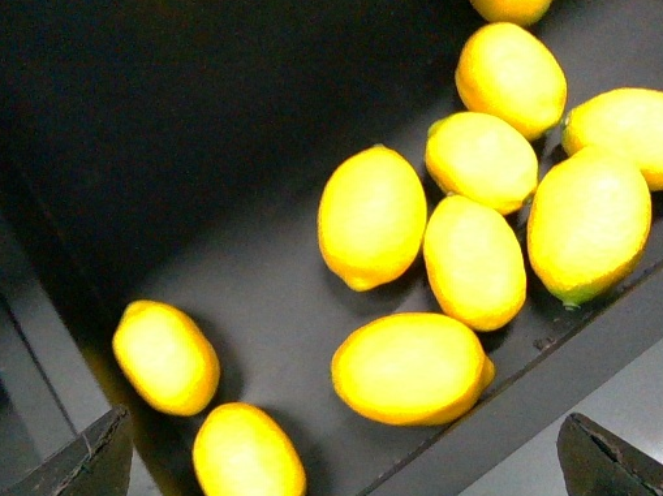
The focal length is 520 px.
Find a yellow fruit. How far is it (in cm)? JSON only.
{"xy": [373, 205], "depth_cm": 29.6}
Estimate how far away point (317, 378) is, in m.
0.336
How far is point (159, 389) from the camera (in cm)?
31.1
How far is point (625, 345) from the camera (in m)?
0.248
